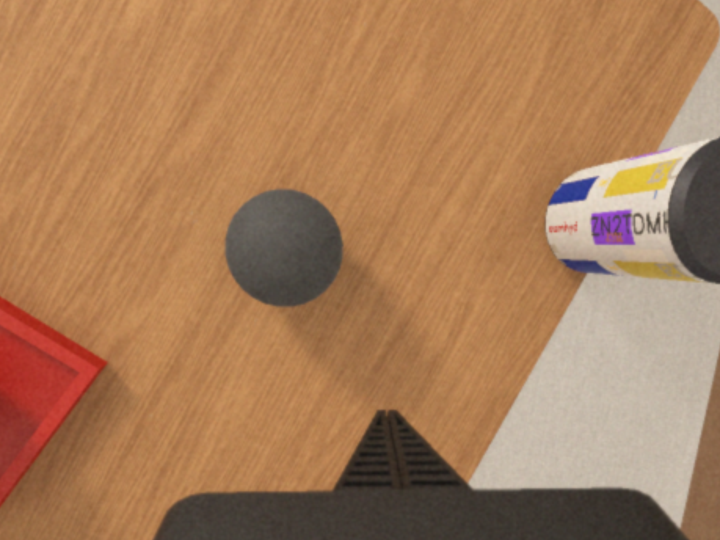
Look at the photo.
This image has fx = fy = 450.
camera range to the ball at pixel (283, 248) (m): 0.229
camera range to the can at pixel (676, 212) (m): 0.225
camera range to the surface at (654, 38) (m): 0.341
